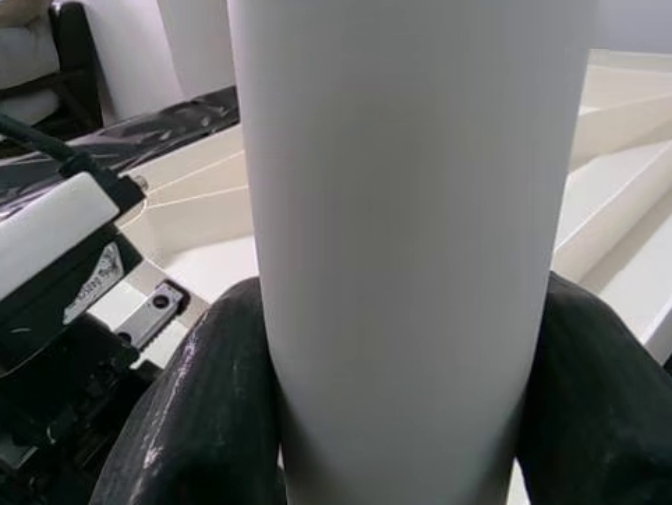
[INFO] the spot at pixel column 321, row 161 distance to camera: 57 mm.
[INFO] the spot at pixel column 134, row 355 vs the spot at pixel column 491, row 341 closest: The spot at pixel column 491, row 341.
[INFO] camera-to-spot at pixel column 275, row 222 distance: 62 mm.
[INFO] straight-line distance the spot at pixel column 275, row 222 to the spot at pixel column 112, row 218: 92 mm.
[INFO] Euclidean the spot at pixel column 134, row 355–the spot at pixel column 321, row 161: 133 mm.
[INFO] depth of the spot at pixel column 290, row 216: 60 mm.
